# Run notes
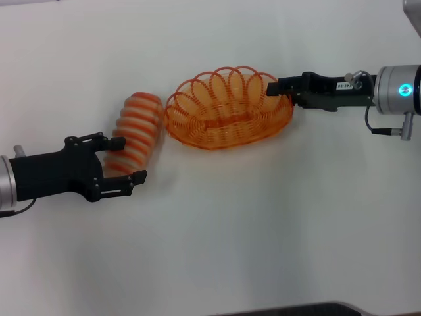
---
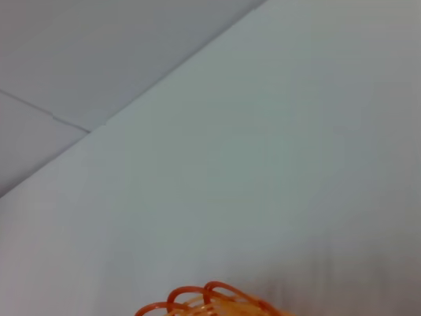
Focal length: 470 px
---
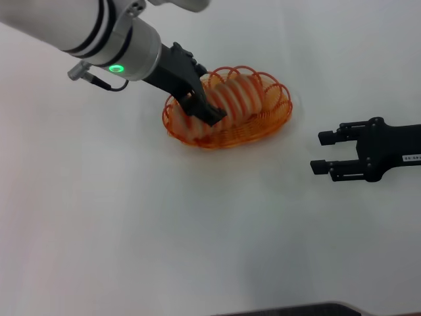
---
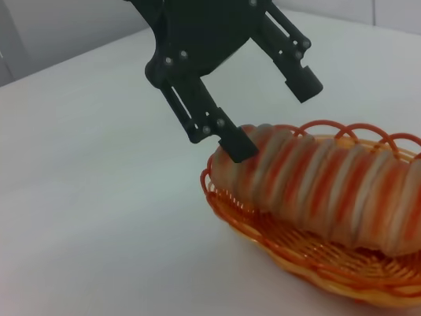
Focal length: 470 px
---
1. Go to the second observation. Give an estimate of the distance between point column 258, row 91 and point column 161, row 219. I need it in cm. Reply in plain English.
Roughly 13.5 cm.
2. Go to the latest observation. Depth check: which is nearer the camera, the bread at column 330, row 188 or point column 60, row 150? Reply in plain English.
The bread at column 330, row 188 is the nearer one.
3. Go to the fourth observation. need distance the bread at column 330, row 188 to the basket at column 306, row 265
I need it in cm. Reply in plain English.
5.2 cm or so.
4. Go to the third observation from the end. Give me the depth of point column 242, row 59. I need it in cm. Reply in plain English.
I'd say 40.0 cm.
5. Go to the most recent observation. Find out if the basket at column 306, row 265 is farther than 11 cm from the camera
yes
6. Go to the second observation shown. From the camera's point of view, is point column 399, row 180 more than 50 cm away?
no
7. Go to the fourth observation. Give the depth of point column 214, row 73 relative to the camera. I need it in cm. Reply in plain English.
Estimated at 67.0 cm.
